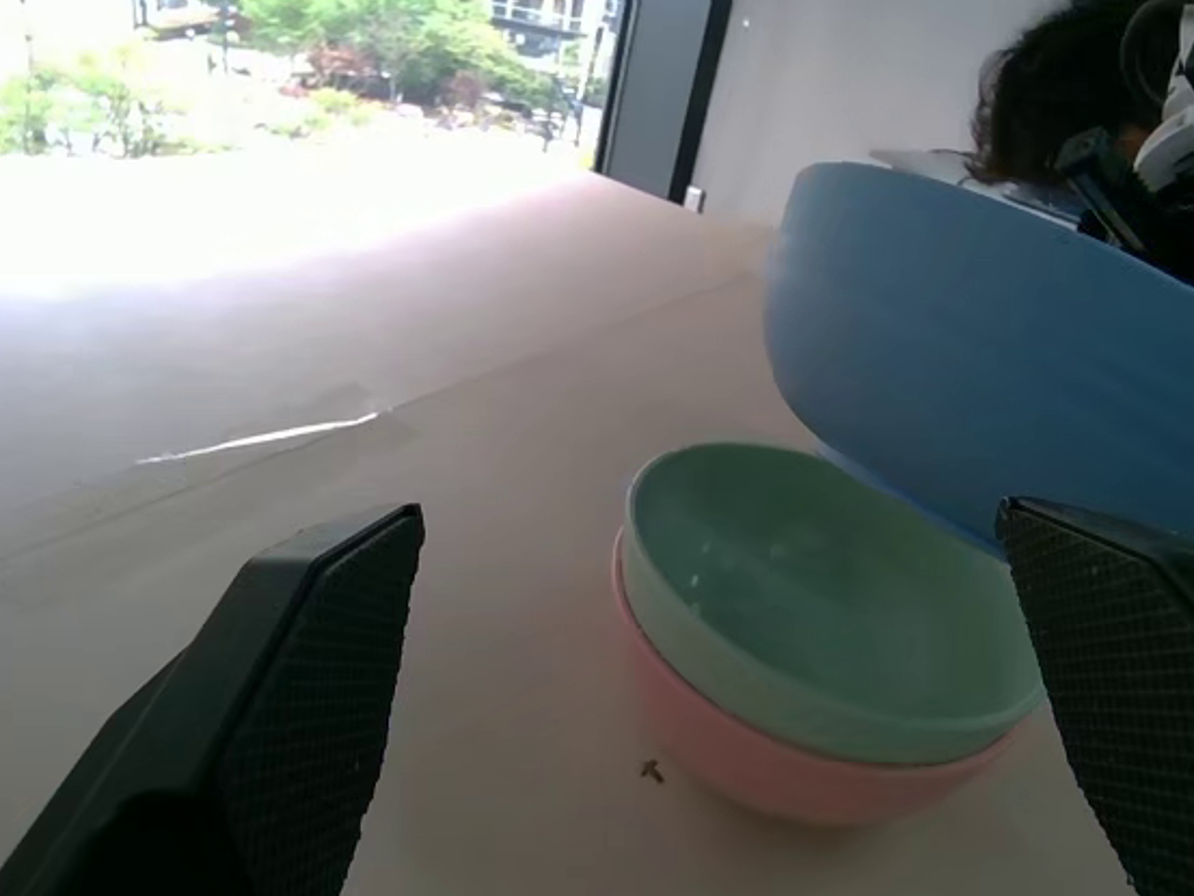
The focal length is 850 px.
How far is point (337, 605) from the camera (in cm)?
7.6
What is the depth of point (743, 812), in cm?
25.2
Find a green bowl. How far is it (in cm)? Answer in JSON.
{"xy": [819, 605], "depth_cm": 30.6}
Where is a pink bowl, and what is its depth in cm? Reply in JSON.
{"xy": [756, 750], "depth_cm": 21.7}
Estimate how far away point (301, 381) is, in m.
0.41
